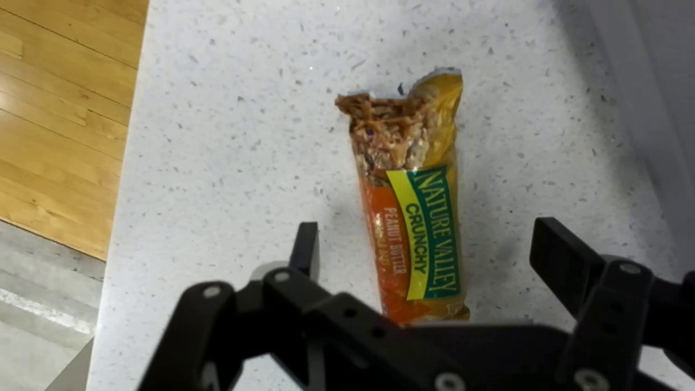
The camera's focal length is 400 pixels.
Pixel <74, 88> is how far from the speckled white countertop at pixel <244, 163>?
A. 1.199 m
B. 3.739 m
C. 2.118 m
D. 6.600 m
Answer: A
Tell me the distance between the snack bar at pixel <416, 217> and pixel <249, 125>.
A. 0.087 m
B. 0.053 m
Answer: A
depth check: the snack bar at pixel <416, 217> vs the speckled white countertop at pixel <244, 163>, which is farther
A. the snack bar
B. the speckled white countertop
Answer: B
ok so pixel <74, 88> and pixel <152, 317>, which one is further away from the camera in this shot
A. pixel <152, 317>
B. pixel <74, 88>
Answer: B
